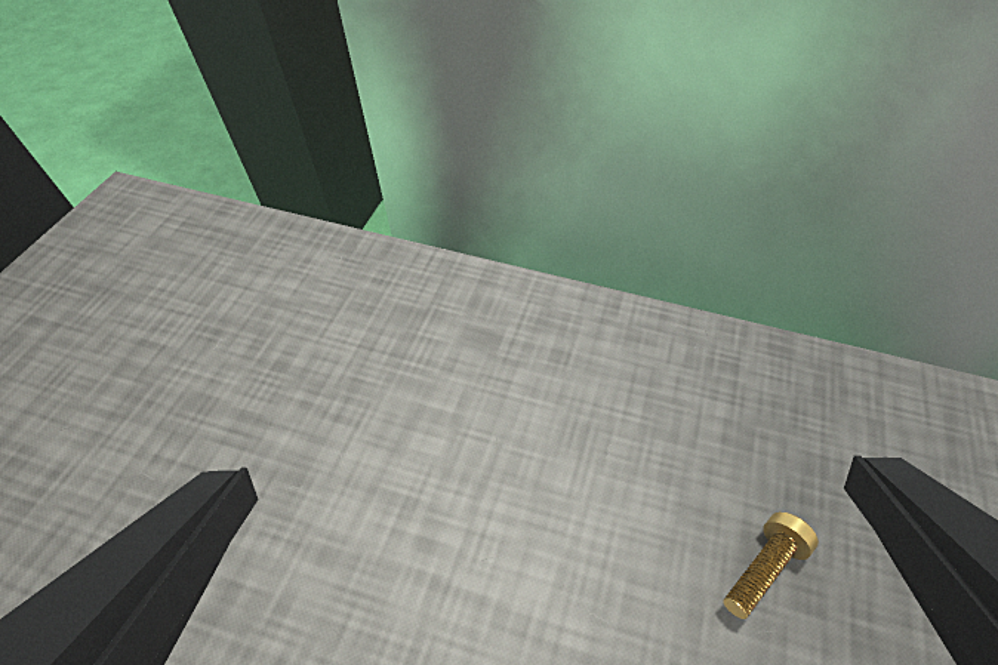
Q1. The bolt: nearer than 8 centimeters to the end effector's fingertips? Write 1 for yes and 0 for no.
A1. 0

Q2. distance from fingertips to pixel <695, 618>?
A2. 14.8 centimeters

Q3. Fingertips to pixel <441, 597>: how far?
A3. 13.9 centimeters

